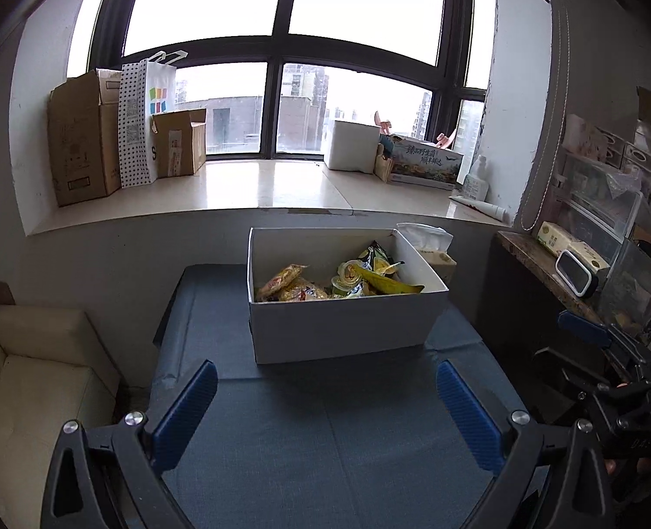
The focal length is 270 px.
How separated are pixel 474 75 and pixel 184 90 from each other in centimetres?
118.4

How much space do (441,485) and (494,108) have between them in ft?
3.506

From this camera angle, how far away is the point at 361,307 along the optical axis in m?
0.344

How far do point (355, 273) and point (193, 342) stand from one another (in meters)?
0.296

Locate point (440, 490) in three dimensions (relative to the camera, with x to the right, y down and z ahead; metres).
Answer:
(0.142, 0.275, 0.215)

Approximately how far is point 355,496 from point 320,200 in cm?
57.0

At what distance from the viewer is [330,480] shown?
233 millimetres

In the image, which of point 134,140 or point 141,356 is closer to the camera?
point 134,140

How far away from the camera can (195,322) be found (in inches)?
16.31

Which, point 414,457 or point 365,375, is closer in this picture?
point 414,457

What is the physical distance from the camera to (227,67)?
763mm

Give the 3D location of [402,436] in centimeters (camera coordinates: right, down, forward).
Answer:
(10.2, 22.4, 28.6)

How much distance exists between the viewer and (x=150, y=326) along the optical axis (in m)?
0.619

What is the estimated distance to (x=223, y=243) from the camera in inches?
21.64

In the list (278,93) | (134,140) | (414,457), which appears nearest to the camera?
(414,457)

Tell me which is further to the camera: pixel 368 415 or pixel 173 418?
pixel 368 415

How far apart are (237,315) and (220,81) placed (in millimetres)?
904

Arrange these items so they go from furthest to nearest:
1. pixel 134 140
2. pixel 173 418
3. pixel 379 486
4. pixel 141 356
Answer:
pixel 141 356 → pixel 134 140 → pixel 379 486 → pixel 173 418

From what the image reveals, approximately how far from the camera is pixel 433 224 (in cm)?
63.9

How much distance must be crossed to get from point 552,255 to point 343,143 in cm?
77.9

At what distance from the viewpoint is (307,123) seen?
3.193ft

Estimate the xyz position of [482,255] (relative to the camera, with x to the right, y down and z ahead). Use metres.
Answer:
(0.490, -0.037, 0.734)

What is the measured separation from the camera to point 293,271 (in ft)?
1.488
